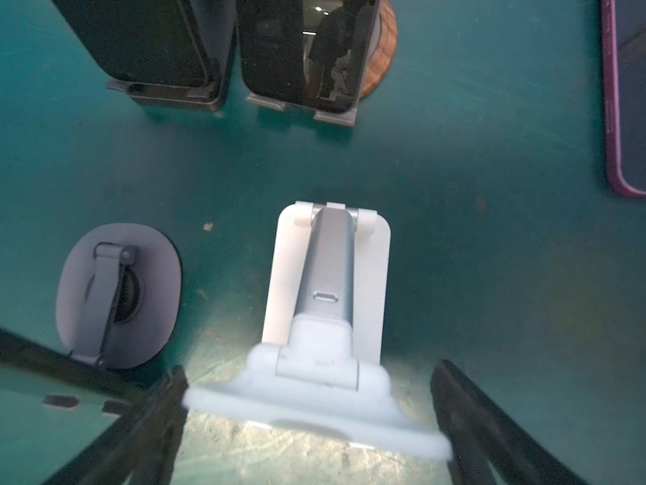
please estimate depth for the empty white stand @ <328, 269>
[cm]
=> 11.1cm
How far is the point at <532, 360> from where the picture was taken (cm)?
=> 16.4cm
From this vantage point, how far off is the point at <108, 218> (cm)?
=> 17.3cm
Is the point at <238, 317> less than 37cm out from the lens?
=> yep
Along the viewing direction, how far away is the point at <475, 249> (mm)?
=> 169mm
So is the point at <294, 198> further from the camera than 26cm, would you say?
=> nope
